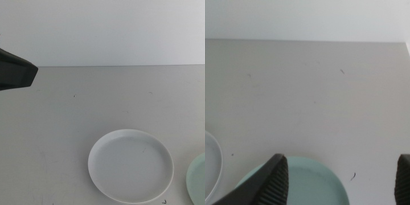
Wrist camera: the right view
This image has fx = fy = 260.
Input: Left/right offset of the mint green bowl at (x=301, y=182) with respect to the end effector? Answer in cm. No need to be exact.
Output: It comes to 5 centimetres left.
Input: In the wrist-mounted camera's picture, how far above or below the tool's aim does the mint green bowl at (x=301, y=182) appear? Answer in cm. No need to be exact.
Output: About 20 centimetres down.
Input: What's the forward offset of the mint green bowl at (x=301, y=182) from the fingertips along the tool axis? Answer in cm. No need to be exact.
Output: Looks like 26 centimetres.
